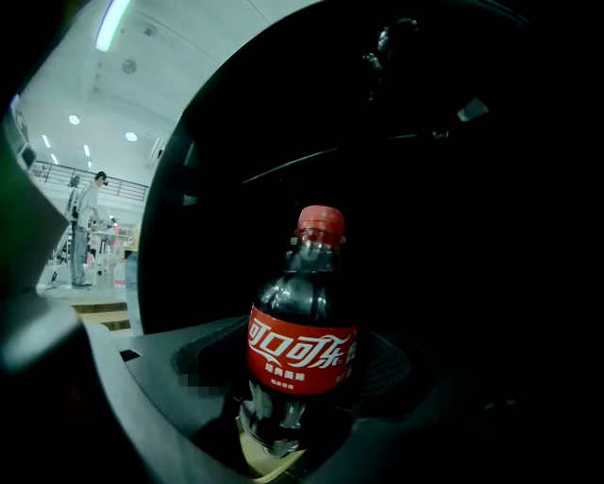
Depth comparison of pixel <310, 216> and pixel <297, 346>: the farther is pixel <310, 216>.
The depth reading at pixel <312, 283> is 6.3 cm.
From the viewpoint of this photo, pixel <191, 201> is 18.5 cm away.
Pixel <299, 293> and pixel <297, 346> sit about 2.3 cm from each other.
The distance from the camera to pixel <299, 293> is 6.1 cm.
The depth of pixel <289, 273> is 7.0 cm.
